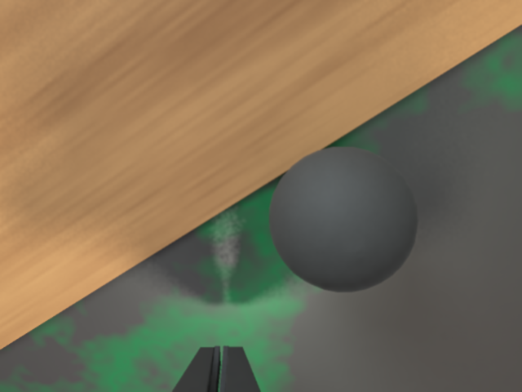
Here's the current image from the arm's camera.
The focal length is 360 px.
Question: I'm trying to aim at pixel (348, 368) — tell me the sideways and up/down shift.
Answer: 5.3 cm right / 3.2 cm down.

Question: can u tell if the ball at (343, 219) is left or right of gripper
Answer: Right.

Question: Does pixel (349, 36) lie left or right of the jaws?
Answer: Right.

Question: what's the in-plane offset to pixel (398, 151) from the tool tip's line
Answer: 6.2 cm right / 6.6 cm up.

